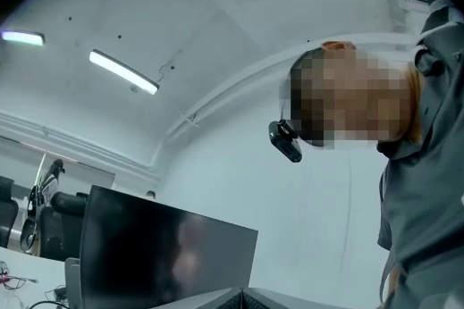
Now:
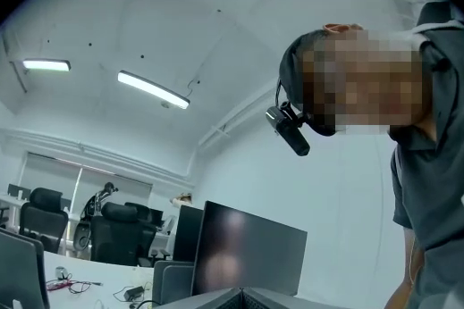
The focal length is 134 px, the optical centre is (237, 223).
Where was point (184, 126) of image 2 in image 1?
[154, 113]
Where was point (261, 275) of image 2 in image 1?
[183, 283]
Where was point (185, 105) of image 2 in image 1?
[154, 91]
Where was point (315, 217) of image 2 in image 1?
[275, 214]
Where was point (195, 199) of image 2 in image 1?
[159, 193]
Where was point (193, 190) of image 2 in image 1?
[158, 183]
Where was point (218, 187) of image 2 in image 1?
[184, 181]
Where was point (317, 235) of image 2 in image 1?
[277, 234]
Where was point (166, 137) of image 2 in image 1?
[134, 124]
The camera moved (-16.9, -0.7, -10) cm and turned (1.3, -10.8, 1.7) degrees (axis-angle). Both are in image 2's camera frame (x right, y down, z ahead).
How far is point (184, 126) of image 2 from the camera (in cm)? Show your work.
Same point in image 1: (154, 113)
Lens distortion: too large to triangulate
Estimated depth ~ 234.7 cm
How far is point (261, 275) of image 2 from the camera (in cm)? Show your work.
Same point in image 1: (183, 283)
Lens distortion: too large to triangulate
Estimated depth ~ 47.4 cm
